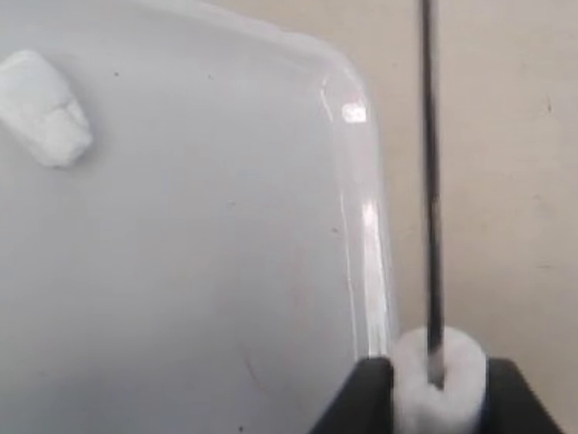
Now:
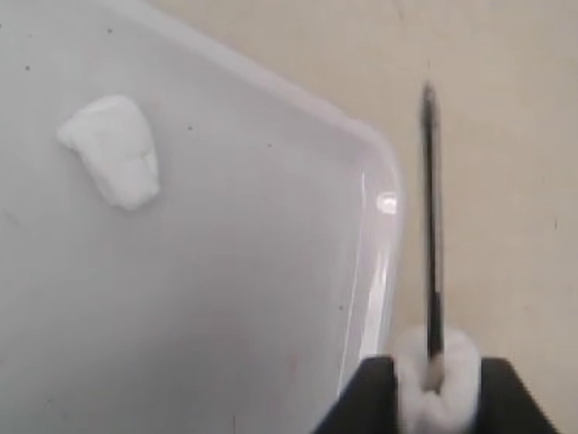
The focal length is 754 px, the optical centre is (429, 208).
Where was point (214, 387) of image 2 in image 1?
[215, 330]
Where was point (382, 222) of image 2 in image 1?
[354, 133]
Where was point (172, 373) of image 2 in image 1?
[166, 324]
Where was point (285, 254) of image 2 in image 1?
[257, 186]
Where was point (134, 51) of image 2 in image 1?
[28, 2]
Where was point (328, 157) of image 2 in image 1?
[278, 79]
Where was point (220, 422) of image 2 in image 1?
[232, 363]
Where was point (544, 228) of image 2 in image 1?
[537, 112]
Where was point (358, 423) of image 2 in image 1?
on the gripper
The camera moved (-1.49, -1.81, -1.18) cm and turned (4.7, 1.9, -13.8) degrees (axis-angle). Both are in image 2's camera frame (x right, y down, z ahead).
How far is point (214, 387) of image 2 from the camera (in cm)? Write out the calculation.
In image 1: (215, 330)
Lens distortion: small
With the camera's turn undone = (215, 330) rotated by (-4.7, -1.9, 13.8) degrees = (154, 336)
Shift in x = 154 - 214 = -60 px
Pixels from centre = 154 - 429 = -275 px
Depth = (focal length * move right - pixels from centre * move ahead) / shift = (754 * (-1.49) - (-275) * (-1.18)) / (-60) = (-1123.46 - 324.5) / (-60) = -1447.96 / (-60) = 24.1 cm
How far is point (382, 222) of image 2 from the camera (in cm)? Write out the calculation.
In image 1: (354, 133)
Lens distortion: small
With the camera's turn undone = (354, 133) rotated by (-4.7, -1.9, 13.8) degrees = (342, 176)
Shift in y = 176 - 222 = -46 px
Pixels from centre = 176 - 208 = -32 px
Depth = (focal length * move down - pixels from centre * move ahead) / shift = (754 * (-1.81) - (-32) * (-1.18)) / (-46) = (-1364.74 - 37.76) / (-46) = -1402.5 / (-46) = 30.5 cm
